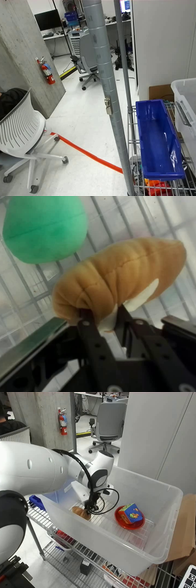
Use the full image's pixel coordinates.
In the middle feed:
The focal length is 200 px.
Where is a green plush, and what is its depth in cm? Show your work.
Position in the image: (45, 229)
Edge pixels: (2, 229), (87, 229)
Size in pixels = 87 - 2 = 85 px
Actual size: about 6.6 cm
Depth = focal length * actual size / size in pixels = 200 * 6.6 / 85 = 15.5 cm
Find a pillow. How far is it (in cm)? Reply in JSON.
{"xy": [125, 267], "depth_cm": 14.0}
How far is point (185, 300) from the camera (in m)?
0.21
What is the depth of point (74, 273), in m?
0.15
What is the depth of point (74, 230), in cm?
15.0
